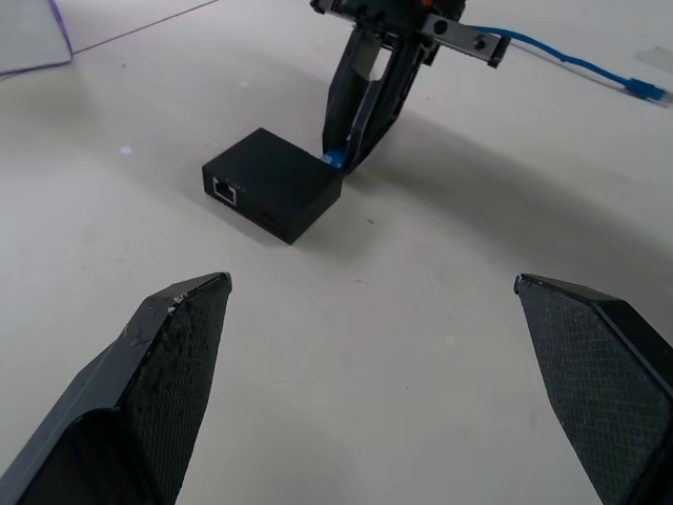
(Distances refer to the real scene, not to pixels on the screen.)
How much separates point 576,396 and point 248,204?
155 mm

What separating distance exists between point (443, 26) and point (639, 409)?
0.175 meters

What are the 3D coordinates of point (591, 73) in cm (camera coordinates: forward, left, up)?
(35.7, -22.2, 15.7)

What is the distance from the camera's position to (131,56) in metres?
0.278

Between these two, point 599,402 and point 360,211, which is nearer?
point 599,402

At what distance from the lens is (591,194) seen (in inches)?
9.95

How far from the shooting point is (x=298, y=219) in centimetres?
18.8

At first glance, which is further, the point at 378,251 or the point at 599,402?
the point at 378,251

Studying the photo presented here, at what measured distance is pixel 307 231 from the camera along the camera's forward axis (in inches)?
7.89

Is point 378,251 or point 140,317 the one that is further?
point 378,251

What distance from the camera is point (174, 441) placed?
0.068 m

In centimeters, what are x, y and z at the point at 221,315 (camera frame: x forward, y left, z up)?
(9.6, 2.7, -1.4)

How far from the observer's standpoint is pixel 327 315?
0.563ft

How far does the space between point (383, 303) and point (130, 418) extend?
13.2cm

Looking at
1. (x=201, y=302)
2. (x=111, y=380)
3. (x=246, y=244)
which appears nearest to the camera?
(x=111, y=380)

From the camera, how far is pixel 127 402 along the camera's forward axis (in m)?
0.057

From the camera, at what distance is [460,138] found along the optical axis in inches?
10.51

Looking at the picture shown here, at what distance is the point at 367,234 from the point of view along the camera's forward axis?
0.668 ft

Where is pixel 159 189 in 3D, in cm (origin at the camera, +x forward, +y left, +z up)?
(20.6, 8.9, 3.2)

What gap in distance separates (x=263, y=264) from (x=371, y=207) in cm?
6.6

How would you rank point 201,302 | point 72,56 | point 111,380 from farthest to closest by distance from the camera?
1. point 72,56
2. point 201,302
3. point 111,380

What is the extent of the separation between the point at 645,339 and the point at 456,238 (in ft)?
0.485
